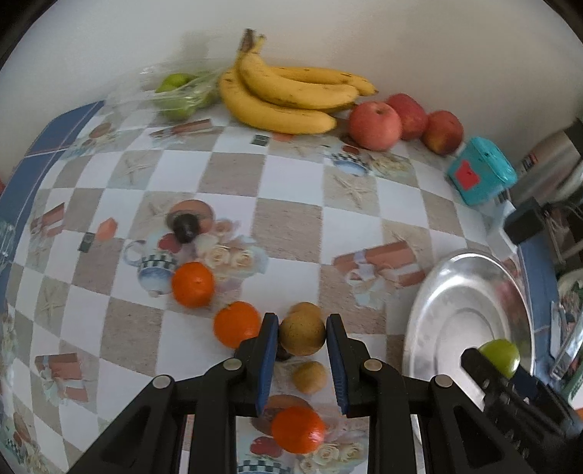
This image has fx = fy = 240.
If I drew a straight line from the small brown round fruit at (x=302, y=332) to the surface at (x=389, y=142), how long would it be? Reply in plain English.
Straight line: 26.7 centimeters.
Can you tell how far the surface at (x=231, y=166) is from the camera? Reply in plain English.
It's roughly 25.4 centimeters from the lens.
Let me know whether the small brown round fruit at (x=302, y=332) is farther from the camera than 7 centimeters.
Yes
Looking at this photo, would you say the surface at (x=289, y=120) is nearer to the camera than the surface at (x=469, y=357)?
No
the teal box at (x=482, y=171) vs the surface at (x=470, y=335), which is further away
Reply in plain English.
The teal box at (x=482, y=171) is further.
